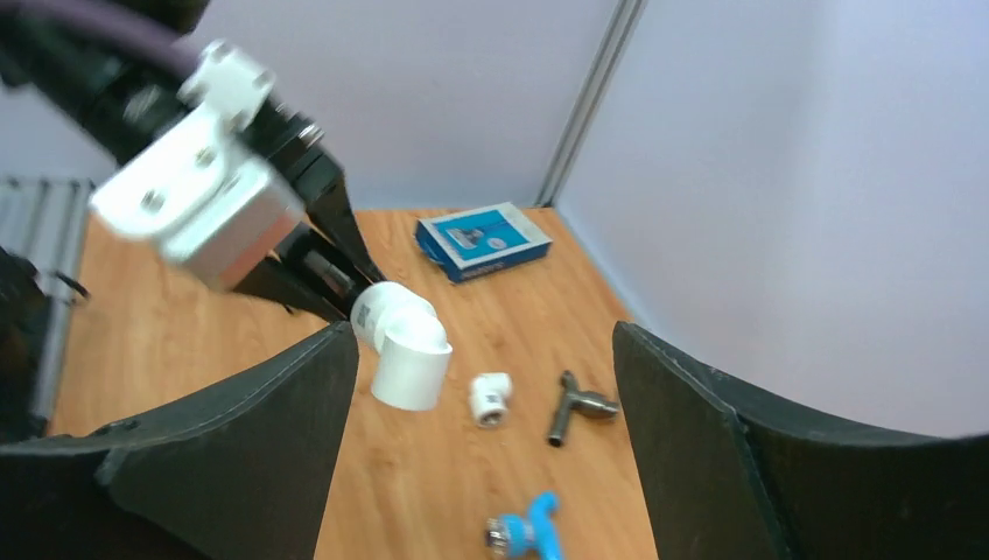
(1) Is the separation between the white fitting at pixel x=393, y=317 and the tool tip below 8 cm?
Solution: nope
